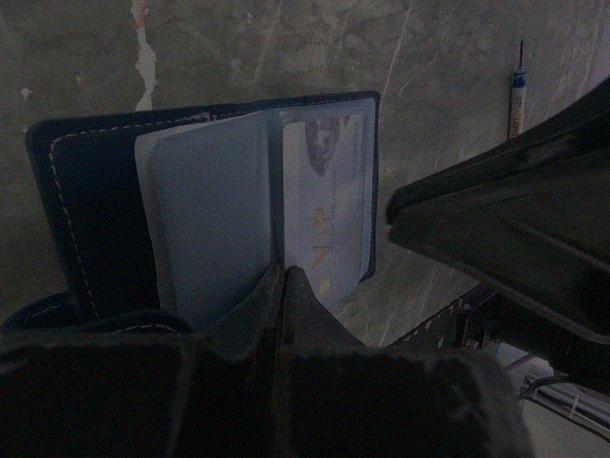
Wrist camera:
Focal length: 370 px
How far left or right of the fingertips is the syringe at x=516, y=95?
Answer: 6.9 in to the right
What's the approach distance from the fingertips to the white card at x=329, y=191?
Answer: 1.3 in
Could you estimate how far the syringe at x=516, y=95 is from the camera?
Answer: 12.2 in
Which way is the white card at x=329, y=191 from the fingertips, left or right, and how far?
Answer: 0.4 in to the right
